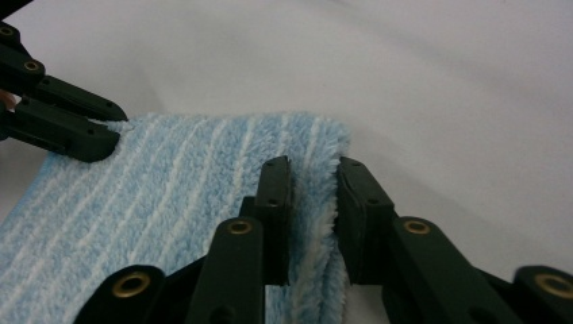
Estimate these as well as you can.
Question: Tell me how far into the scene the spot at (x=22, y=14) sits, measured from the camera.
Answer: 32.6 centimetres.

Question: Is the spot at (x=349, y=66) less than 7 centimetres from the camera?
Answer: No.

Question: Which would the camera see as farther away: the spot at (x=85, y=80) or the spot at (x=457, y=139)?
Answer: The spot at (x=85, y=80).

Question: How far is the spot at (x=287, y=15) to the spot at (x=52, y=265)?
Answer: 17.6 centimetres.

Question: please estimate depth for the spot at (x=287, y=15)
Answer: 18.6 centimetres.

